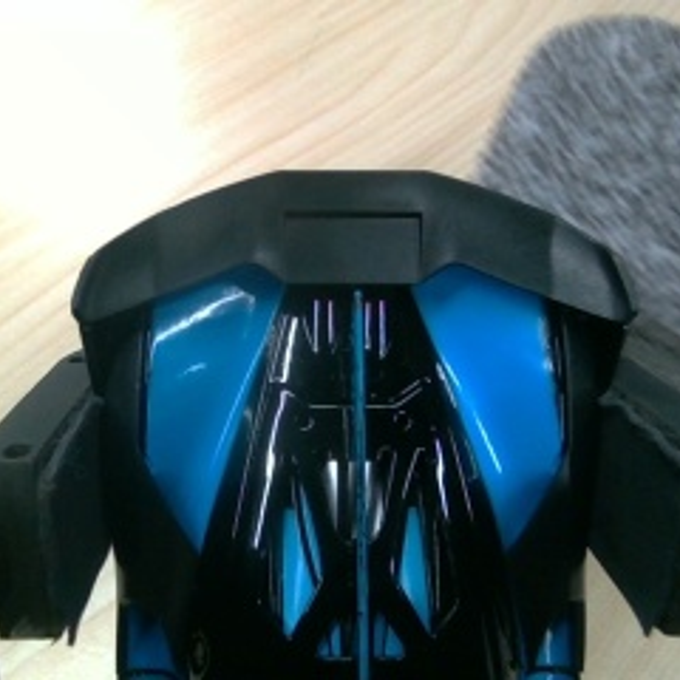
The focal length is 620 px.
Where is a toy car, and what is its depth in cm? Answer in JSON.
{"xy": [349, 270], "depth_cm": 7.2}
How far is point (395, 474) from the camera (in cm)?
7.2
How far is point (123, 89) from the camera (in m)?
0.29
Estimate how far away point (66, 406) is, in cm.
7.3
